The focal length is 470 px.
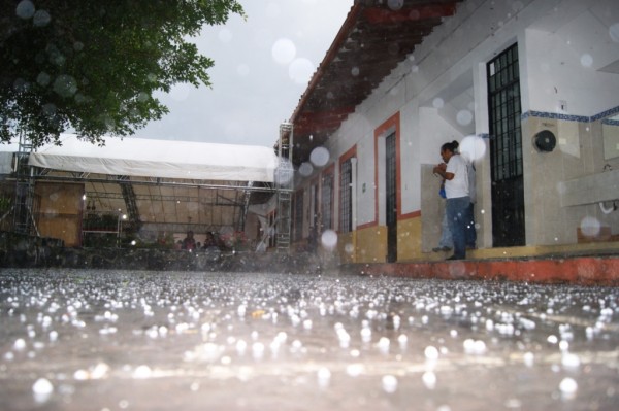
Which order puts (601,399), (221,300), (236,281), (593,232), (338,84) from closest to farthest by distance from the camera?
(601,399)
(221,300)
(236,281)
(593,232)
(338,84)

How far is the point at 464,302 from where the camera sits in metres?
2.22

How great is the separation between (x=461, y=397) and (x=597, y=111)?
6600 mm

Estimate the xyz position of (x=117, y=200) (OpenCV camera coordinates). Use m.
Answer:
(-6.87, -0.18, 16.62)

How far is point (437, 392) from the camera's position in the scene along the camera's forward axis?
26.1 inches

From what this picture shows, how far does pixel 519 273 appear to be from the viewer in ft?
15.0

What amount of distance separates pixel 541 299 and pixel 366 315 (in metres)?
1.24

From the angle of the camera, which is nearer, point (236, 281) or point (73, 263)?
point (236, 281)

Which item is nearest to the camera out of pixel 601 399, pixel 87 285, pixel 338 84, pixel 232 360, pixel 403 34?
pixel 601 399

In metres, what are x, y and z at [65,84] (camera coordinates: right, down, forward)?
(-2.86, -1.41, 5.45)

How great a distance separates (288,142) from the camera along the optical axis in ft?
39.7

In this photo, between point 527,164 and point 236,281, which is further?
point 527,164

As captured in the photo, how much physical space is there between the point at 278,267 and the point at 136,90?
13.7ft

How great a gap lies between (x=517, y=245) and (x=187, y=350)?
604 cm

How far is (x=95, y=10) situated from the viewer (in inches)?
159

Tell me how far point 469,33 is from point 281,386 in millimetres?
7403

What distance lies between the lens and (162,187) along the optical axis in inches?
632

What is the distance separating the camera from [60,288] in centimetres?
293

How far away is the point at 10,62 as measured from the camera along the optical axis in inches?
177

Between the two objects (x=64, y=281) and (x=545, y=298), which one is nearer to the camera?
(x=545, y=298)

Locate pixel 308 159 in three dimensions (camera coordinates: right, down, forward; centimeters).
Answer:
(-2, -171, 1712)

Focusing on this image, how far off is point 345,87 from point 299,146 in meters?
5.32

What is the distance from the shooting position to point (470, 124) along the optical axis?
882cm
